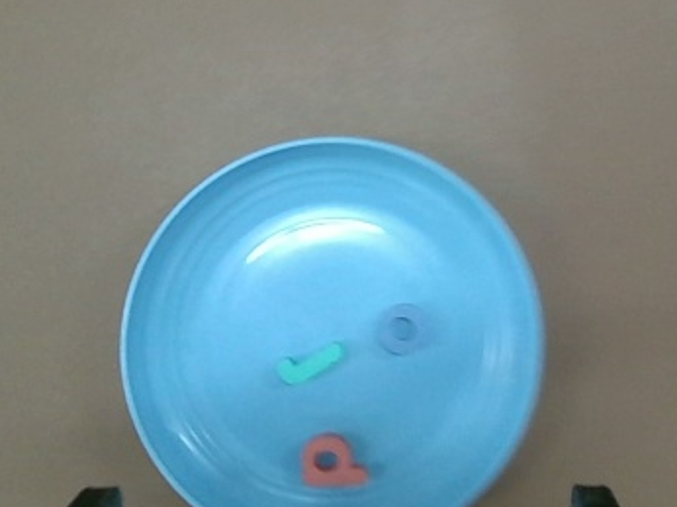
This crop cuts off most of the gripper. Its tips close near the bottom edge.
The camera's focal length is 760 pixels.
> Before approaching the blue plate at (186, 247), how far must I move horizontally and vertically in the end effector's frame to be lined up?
Go 9.1 cm left and 2.9 cm up.
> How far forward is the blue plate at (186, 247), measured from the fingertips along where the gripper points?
20.2 cm from the fingertips.
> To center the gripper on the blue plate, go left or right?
Left for the blue plate.
